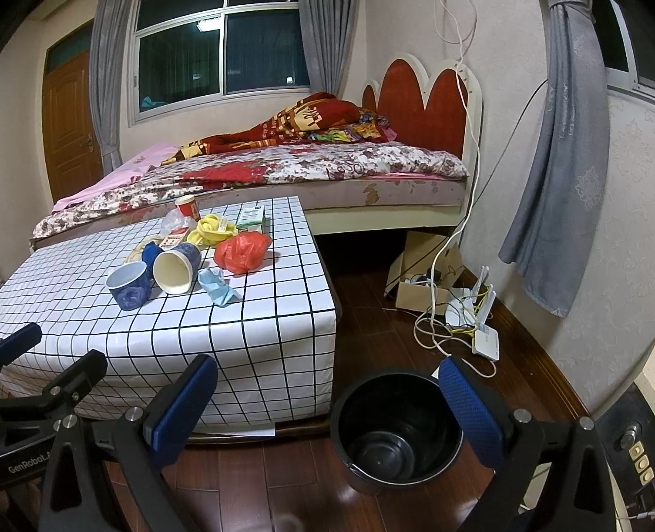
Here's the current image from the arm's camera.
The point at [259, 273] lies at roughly 42.0 cm from the camera.
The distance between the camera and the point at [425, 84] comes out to 107.0 cm.
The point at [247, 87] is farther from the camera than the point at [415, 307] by 86.4 cm.
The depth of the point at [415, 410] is 50.6 cm.
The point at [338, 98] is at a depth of 193.4 cm.
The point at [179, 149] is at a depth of 139.8 cm.
